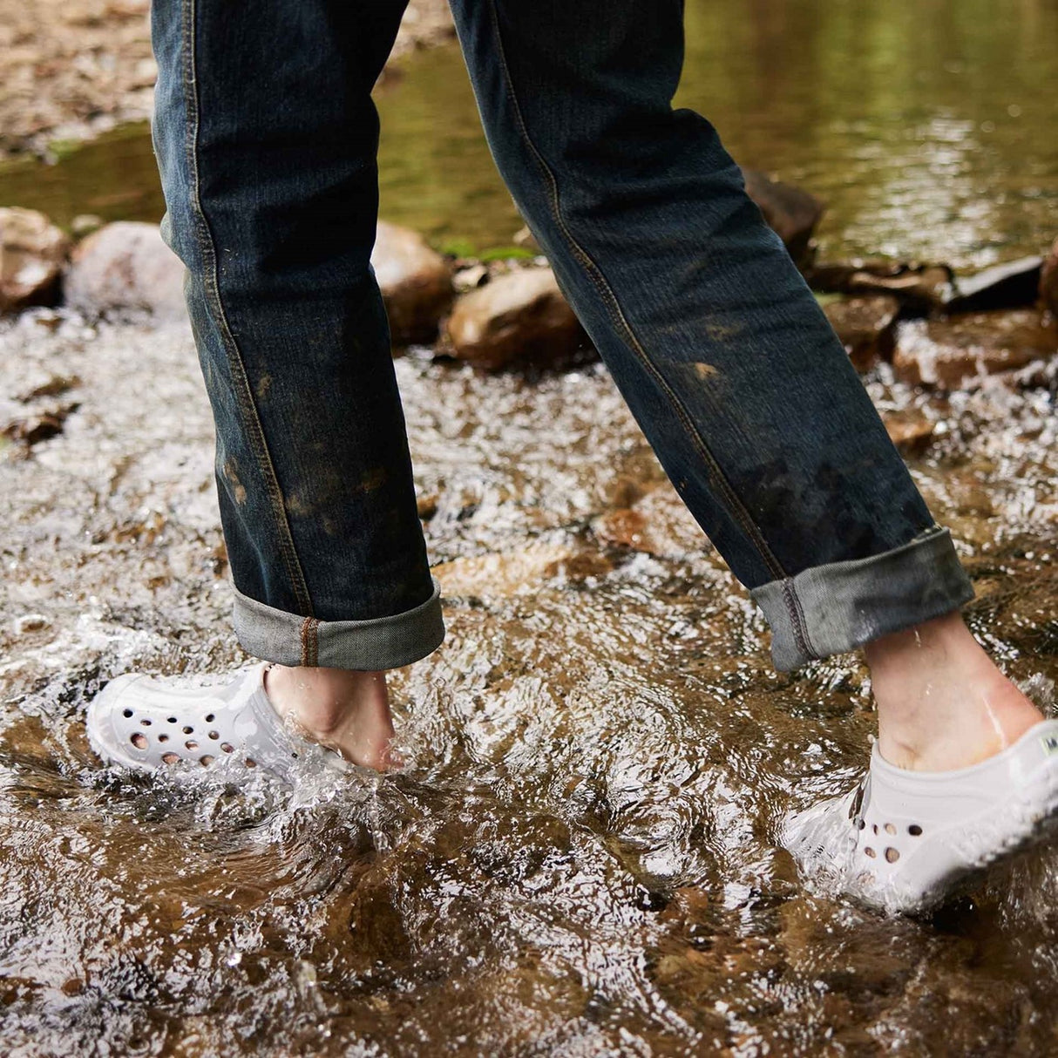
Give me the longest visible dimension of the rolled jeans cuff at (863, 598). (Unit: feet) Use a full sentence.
Measured end to end, the rolled jeans cuff at (863, 598) is approximately 0.5 feet.
